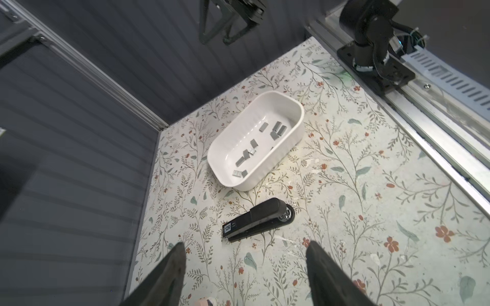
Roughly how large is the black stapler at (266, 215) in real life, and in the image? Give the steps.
True size: about 15.3 cm
Opposite edges: (222, 230), (292, 207)
Size in the image = sqrt((292 - 222)^2 + (230 - 207)^2) = 74 px
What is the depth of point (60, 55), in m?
0.548
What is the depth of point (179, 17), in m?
0.545
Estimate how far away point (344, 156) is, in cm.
34.7
